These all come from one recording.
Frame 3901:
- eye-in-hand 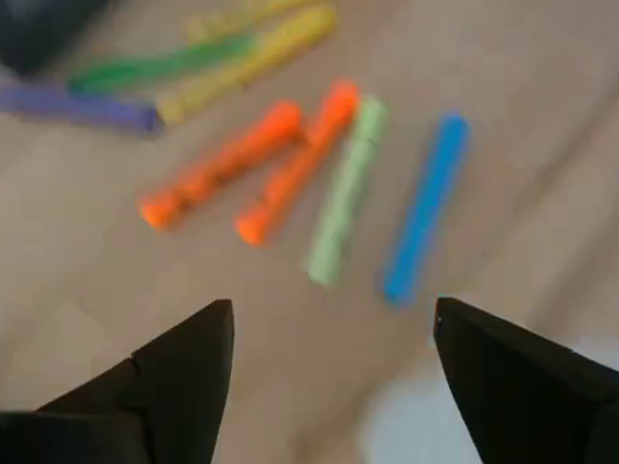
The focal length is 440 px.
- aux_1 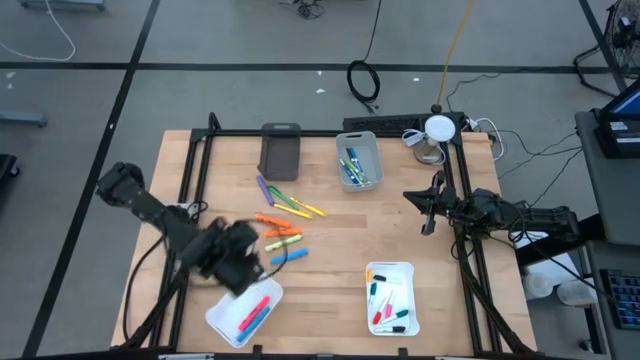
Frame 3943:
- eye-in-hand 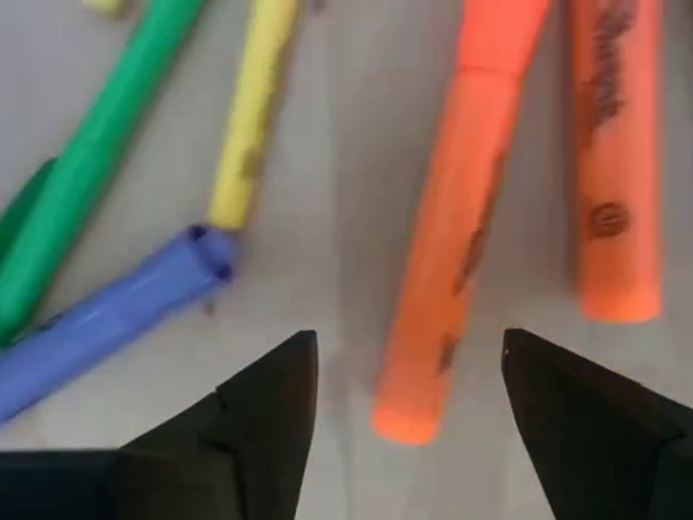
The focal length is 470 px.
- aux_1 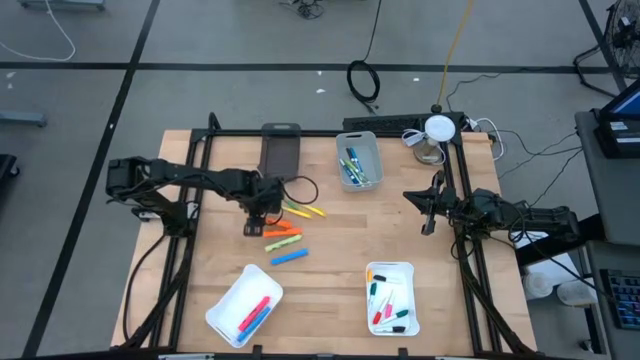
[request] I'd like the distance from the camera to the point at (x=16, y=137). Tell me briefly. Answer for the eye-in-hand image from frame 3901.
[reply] Maybe 0.305 m.
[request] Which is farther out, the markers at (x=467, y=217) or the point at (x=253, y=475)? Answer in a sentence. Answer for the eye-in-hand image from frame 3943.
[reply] My answer is the markers at (x=467, y=217).
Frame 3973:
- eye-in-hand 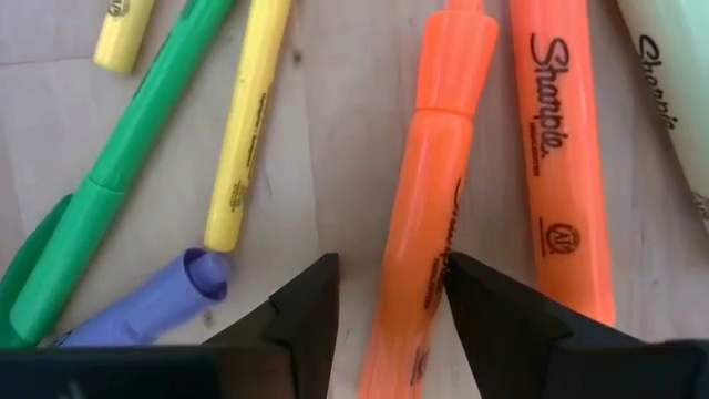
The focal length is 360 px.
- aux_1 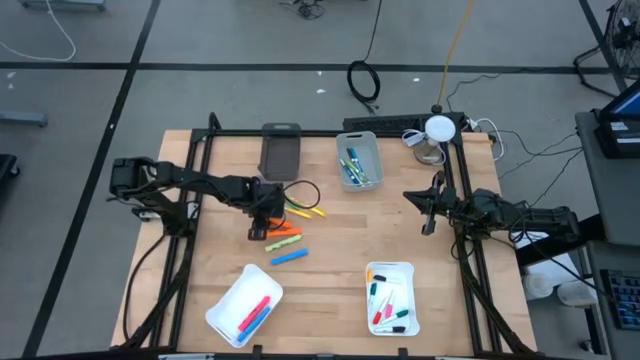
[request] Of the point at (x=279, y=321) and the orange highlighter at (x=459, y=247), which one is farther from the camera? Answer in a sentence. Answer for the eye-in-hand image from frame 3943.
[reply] That's the point at (x=279, y=321).
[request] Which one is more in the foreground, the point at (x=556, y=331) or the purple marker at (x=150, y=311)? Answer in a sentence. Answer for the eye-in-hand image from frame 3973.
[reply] The point at (x=556, y=331) is closer.
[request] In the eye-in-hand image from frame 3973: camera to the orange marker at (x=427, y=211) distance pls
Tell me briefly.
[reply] Roughly 0.082 m.
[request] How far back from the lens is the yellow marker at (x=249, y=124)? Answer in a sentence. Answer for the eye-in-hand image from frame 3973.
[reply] That's 0.088 m.
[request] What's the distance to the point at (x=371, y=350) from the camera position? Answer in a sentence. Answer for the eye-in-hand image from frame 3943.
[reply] It's roughly 0.139 m from the lens.
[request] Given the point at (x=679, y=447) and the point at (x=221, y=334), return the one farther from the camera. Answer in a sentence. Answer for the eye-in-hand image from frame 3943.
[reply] It would be the point at (x=221, y=334).
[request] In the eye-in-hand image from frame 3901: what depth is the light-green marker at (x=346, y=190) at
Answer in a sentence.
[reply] I'd say 0.288 m.
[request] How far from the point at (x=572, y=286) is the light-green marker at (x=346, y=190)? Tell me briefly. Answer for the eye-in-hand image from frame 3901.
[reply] Straight line: 0.151 m.
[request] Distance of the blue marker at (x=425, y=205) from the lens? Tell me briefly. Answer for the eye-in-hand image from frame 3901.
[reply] Roughly 0.283 m from the viewpoint.
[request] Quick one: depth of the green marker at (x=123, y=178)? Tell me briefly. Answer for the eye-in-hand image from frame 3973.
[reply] Close to 0.095 m.
